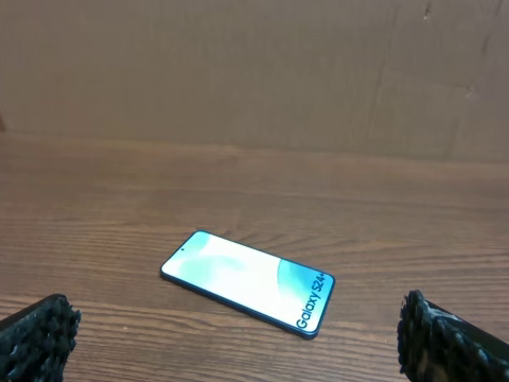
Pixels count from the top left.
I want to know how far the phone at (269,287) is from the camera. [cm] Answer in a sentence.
The camera sees the phone at (269,287) at a depth of 31.7 cm.
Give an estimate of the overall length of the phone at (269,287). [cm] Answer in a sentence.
Measured along its longest side, the phone at (269,287) is about 15.5 cm.
